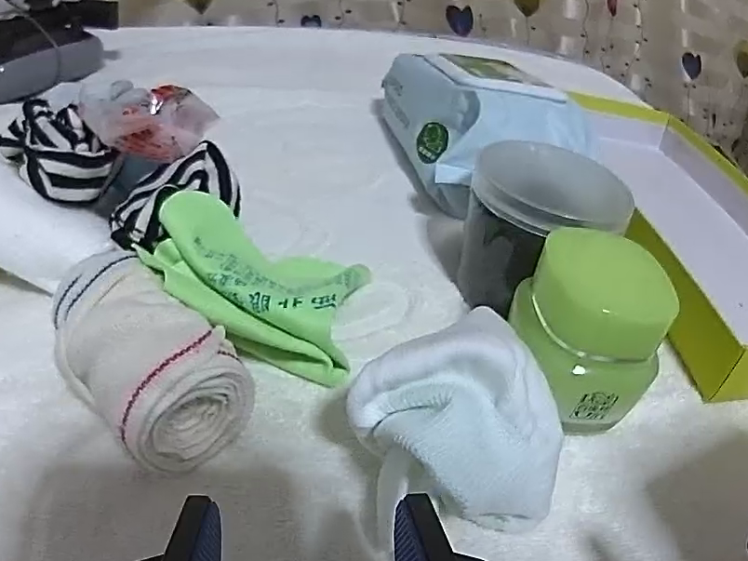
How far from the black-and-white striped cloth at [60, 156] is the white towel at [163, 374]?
Roughly 12 centimeters in a straight line.
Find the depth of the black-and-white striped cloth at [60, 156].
21 centimeters from the camera.
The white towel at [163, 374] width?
It's about 4 centimeters across.
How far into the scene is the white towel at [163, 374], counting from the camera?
About 15 centimeters from the camera.
